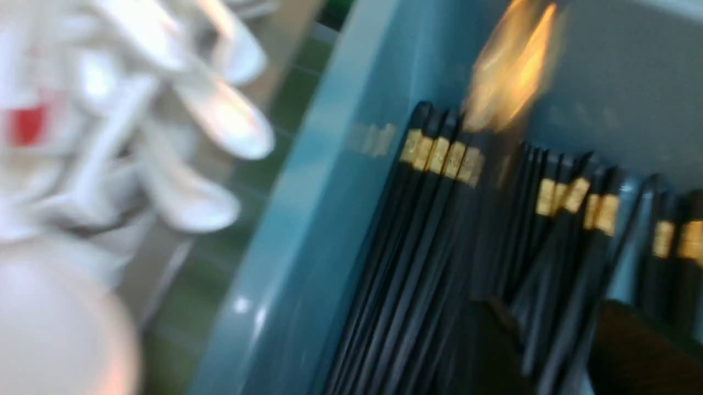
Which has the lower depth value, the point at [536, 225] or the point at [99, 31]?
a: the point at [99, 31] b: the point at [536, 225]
a

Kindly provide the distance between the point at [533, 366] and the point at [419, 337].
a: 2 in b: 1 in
a

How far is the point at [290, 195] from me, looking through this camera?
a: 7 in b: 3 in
a

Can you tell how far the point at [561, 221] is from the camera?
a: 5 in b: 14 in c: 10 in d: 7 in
c

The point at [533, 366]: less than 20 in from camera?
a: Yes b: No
a

